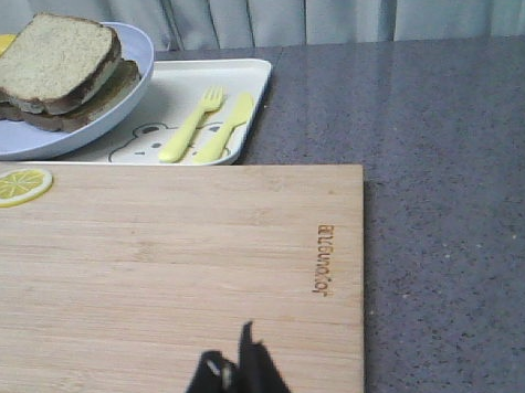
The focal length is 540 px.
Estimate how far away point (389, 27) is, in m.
0.71
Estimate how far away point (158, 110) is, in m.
0.60
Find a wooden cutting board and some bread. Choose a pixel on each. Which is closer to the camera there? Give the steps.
Wooden cutting board: pixel (72, 304), depth: about 33.1 cm
Bread: pixel (63, 57), depth: about 53.6 cm
Comparison: 33.1 < 53.6
Closer: wooden cutting board
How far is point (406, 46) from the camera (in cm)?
69.0
